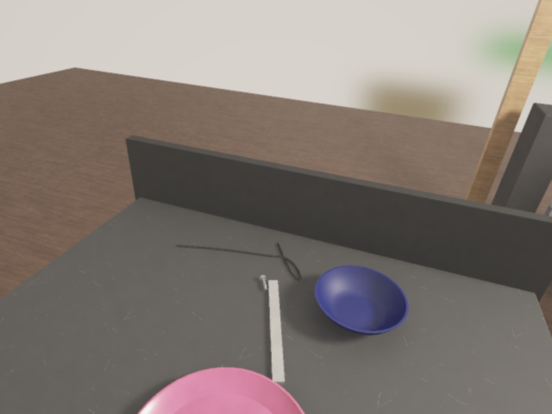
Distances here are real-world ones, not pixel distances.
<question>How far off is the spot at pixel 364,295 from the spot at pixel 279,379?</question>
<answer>roughly 188 mm</answer>
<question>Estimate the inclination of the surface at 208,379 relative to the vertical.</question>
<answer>roughly 53 degrees</answer>
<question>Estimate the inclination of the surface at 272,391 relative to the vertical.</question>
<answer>roughly 52 degrees</answer>
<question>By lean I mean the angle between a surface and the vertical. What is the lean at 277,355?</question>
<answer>roughly 90 degrees</answer>
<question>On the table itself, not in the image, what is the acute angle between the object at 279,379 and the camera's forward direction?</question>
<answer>roughly 4 degrees</answer>
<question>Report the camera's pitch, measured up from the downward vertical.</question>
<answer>roughly 59 degrees</answer>
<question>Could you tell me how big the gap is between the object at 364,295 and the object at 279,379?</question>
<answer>roughly 54 mm</answer>
